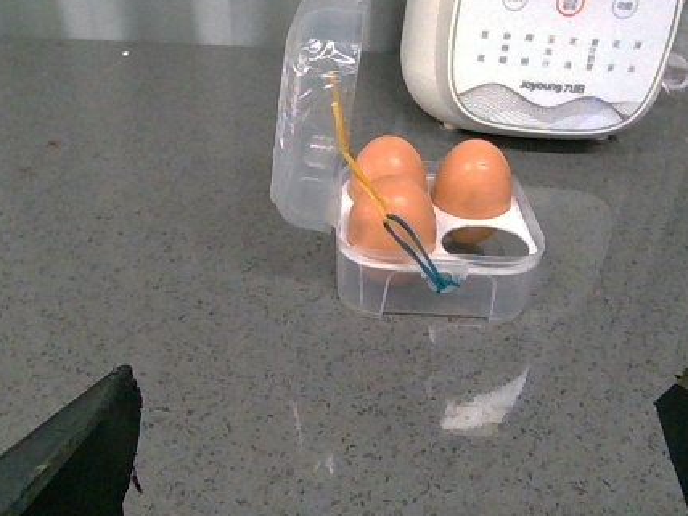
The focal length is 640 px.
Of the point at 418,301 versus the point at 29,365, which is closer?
the point at 29,365

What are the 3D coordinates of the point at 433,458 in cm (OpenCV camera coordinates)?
(3.3, 7.5, 24.1)

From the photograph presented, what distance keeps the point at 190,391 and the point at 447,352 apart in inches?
4.49

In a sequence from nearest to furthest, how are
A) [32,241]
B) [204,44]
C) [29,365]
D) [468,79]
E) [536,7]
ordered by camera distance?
[29,365] < [32,241] < [536,7] < [468,79] < [204,44]

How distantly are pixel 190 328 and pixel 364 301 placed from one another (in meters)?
0.082

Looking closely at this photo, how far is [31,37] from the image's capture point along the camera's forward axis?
712 mm

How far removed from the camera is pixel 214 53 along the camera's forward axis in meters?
0.691

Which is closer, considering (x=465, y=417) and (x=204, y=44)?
(x=465, y=417)

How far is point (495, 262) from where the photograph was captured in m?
0.295

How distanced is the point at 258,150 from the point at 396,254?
215mm

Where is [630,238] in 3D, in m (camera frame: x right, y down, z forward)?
(0.175, -0.012, 0.390)

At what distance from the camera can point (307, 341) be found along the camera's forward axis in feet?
0.964

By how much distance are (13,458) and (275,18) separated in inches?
27.30

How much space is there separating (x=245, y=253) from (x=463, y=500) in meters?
0.183

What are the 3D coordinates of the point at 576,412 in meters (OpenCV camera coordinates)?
(0.096, 0.064, 0.264)

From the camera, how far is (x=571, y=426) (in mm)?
257

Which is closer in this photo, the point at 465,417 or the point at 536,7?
the point at 465,417

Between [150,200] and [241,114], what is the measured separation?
163 millimetres

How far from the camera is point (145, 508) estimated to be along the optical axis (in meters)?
0.217

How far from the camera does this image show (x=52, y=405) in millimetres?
254

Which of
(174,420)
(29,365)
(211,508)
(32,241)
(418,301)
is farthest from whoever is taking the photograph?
(32,241)

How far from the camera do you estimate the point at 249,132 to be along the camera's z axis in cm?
50.3

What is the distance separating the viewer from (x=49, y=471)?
7.4cm
